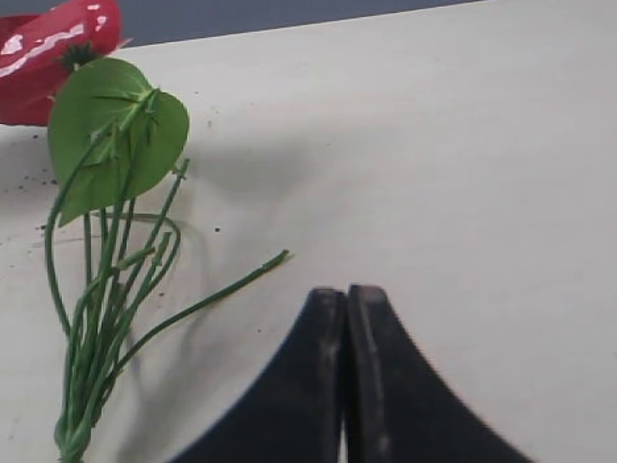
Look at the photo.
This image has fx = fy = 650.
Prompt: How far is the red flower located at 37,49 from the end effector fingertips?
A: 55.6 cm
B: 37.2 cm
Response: B

